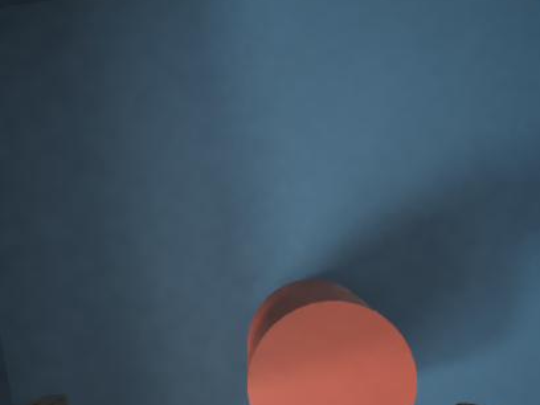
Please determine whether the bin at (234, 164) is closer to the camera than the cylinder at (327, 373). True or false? False.
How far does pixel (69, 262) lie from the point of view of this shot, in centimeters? 15.2 centimeters.
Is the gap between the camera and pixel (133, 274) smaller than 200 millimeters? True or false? True.
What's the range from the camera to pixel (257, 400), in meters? 0.116 meters.
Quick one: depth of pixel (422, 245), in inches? 6.2 inches.
